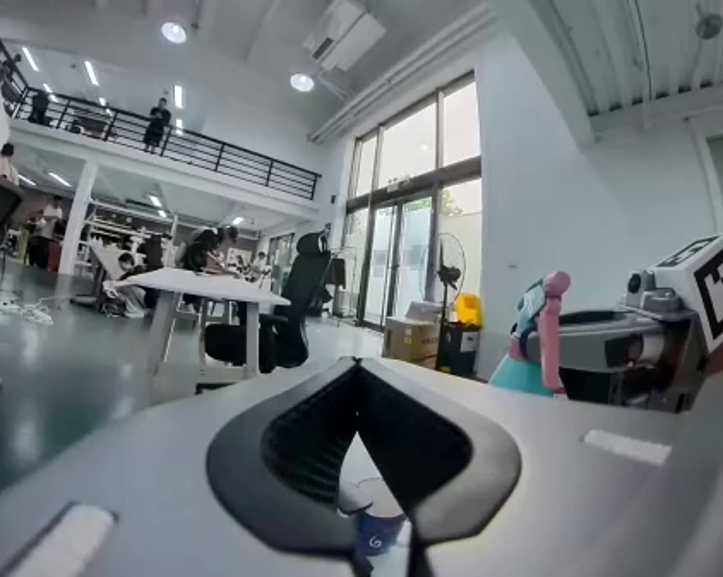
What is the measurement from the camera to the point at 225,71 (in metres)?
4.489

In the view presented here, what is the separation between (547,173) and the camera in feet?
7.037

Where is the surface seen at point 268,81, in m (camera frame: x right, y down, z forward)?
(-2.417, -5.221, 5.089)

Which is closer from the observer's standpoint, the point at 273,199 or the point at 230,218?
the point at 273,199

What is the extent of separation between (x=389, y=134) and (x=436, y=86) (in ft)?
4.598

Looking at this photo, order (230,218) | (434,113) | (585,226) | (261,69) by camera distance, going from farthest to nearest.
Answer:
(230,218) > (261,69) > (434,113) > (585,226)

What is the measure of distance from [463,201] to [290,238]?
477.4cm

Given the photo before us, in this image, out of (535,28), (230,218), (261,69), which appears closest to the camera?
(535,28)

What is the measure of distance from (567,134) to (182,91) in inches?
301.27

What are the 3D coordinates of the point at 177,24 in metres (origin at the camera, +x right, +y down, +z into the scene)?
(-3.329, -4.509, 2.505)

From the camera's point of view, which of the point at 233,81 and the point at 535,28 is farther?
the point at 233,81

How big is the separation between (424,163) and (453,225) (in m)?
1.319

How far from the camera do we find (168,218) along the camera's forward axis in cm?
650.8

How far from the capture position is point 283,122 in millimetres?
5586

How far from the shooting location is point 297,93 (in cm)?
519.3

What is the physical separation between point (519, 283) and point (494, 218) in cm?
77.8

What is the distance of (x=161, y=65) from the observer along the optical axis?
12.207 ft

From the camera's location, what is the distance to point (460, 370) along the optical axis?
8.551ft

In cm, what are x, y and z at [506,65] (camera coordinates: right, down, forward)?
(193.7, -277.9, 234.6)

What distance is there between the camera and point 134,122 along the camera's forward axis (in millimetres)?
3929

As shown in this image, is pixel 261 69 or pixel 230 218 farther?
pixel 230 218

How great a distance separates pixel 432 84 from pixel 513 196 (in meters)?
2.759

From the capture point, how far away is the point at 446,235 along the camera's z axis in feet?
11.110
